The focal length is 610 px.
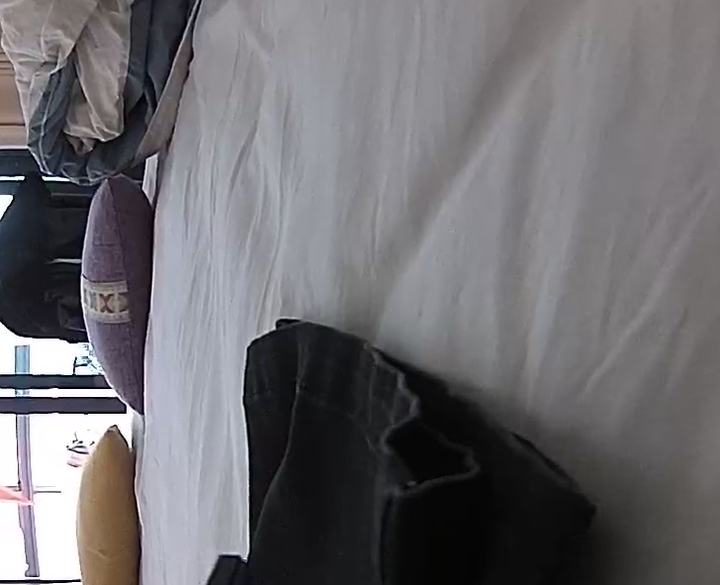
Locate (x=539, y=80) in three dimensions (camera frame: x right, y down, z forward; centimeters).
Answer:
(3.4, -4.2, 11.0)

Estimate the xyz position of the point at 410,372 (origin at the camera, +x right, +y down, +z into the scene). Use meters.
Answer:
(0.012, 0.019, 0.143)

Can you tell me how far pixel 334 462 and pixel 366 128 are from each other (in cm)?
10.2

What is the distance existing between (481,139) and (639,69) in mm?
45

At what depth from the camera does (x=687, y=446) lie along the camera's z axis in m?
0.071

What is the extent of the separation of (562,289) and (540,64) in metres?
0.046

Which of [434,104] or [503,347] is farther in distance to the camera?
[434,104]

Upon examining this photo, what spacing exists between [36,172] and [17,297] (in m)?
0.540

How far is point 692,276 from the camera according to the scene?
0.243ft

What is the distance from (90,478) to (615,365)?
1.143m

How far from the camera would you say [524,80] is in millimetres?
114

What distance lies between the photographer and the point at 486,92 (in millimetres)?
126

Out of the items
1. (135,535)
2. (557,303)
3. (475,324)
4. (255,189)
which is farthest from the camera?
(135,535)

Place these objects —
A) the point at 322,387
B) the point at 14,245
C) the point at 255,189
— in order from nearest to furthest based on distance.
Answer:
the point at 322,387
the point at 255,189
the point at 14,245

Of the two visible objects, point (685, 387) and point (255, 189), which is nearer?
point (685, 387)

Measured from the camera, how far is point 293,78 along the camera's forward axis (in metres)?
0.271

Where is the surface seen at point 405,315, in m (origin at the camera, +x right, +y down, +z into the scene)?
(0.011, 0.006, 0.150)

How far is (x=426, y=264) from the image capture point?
142mm

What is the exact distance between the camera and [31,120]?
909 mm

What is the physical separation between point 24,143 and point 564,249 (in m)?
2.646

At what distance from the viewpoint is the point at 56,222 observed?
2091 mm

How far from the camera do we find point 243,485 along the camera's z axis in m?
0.285

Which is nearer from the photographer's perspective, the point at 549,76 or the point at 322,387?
the point at 549,76
